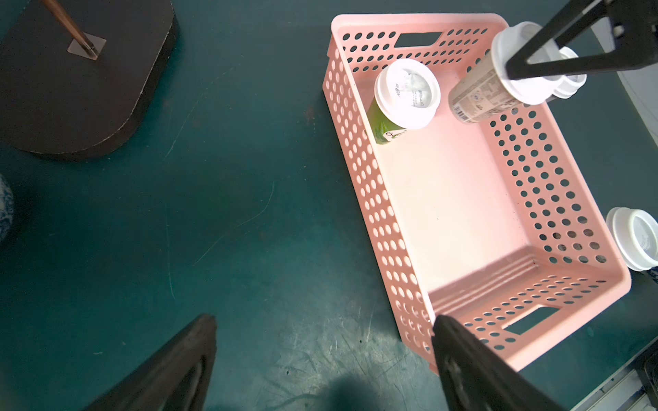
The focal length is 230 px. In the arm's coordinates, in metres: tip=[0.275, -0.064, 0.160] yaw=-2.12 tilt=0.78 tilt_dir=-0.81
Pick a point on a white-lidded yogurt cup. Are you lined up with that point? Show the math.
White-lidded yogurt cup: at (499, 81)
Spot straight below the gripper: (289, 294)
Error right in the image ≈ 0.159 m
Error up in the image ≈ 0.168 m
Image right, in the arm's axes = (cos(yaw), sin(yaw)) = (cos(-2.12), sin(-2.12)) = (-0.522, -0.853)
Image up, in the arm's axes = (-sin(yaw), cos(yaw)) = (0.853, -0.522)
Move = error right · image right + error up · image up = 0.159 · (-0.522, -0.853) + 0.168 · (0.853, -0.522) = (0.060, -0.223) m
Goal = tip + move = (0.275, -0.064) + (0.060, -0.223) = (0.335, -0.287) m
Distance to move = √(0.060² + (-0.223)²) = 0.231 m
Lined up (within 0.02 m)? 0.231 ≥ 0.02, so no
